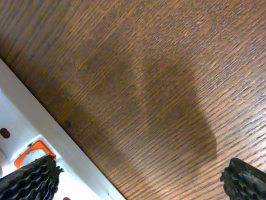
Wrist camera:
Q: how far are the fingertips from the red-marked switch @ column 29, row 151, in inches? The red-marked switch @ column 29, row 151 lies roughly 2.7 inches from the fingertips.
